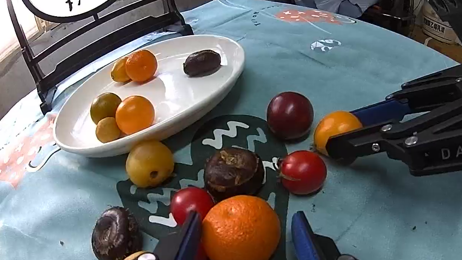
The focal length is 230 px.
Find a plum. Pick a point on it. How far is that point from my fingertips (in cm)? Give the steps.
Where the fingertips would meet: pixel (245, 217), depth ≈ 13.1 cm
Plum: pixel (149, 163), depth ≈ 16.2 cm
Ahead = object depth − fingertip depth = 16.2 − 13.1 = 3.1 cm
Right of the fingertips ≈ -7.1 cm
Down from the fingertips ≈ -3.0 cm
Straight-line distance = √(ahead² + right² + down²) = √(3.1² + (-7.1)² + (-3.0)²) = 8.3 cm
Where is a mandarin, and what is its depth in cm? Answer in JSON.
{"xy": [240, 231], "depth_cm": 11.2}
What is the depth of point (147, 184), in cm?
16.5
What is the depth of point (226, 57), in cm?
28.2
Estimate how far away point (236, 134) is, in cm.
20.2
